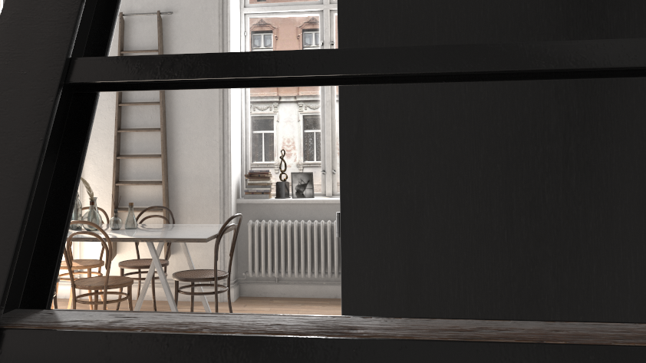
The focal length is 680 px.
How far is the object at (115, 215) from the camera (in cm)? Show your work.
Opposite edges: (113, 194), (117, 230)
Real size ≈ 28.9 cm
Size in pixels = √((117 - 113)² + (230 - 194)²) = 36 px
Depth = focal length · real size / size in pixels = 680 · 28.9 / 36 = 545.9 cm
